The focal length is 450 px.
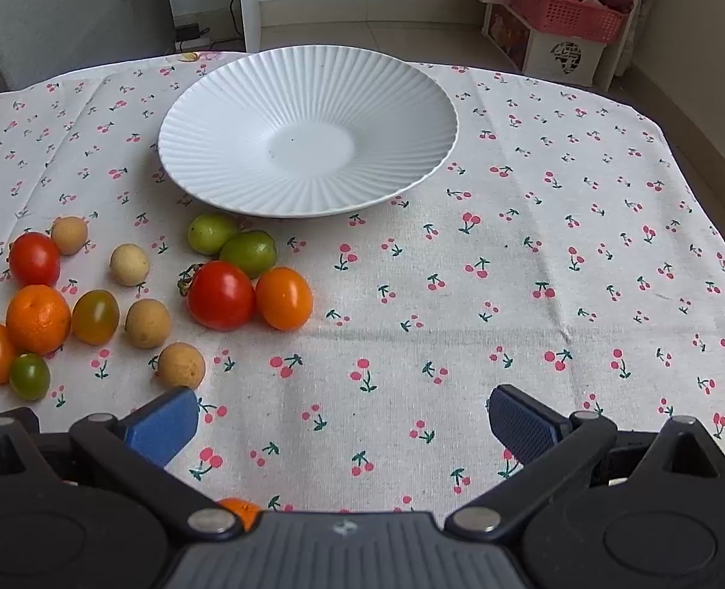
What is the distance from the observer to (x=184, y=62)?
1.326ft

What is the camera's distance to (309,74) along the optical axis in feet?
1.138

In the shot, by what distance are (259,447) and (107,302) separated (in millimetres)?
118

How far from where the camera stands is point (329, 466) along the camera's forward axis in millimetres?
202

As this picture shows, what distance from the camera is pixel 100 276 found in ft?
0.841

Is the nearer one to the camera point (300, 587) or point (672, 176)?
point (300, 587)

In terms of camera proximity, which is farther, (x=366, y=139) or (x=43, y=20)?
(x=43, y=20)

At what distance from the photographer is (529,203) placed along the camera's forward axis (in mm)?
301

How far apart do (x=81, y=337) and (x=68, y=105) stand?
0.307 m

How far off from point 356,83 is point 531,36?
0.889 m

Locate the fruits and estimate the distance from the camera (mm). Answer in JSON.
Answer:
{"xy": [149, 325], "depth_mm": 219}

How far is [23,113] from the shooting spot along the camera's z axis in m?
0.365

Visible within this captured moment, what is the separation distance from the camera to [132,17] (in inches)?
28.59

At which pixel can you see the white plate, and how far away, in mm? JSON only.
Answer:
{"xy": [202, 141], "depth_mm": 296}

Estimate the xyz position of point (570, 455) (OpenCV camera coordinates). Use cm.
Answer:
(3.8, 3.0, 7.3)

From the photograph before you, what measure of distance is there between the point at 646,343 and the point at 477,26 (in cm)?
135.7

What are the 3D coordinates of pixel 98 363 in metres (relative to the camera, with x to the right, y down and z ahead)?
(-0.151, 0.040, 0.224)

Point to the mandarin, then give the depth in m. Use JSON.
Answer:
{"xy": [37, 319], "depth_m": 0.204}

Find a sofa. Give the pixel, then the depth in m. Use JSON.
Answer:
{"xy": [33, 2], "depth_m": 0.383}

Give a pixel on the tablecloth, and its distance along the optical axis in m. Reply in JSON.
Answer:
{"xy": [559, 250], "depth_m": 0.278}

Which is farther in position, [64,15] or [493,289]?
[64,15]

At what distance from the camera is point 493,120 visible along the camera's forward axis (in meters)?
0.362

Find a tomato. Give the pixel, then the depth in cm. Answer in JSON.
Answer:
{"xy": [34, 259], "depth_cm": 22.7}
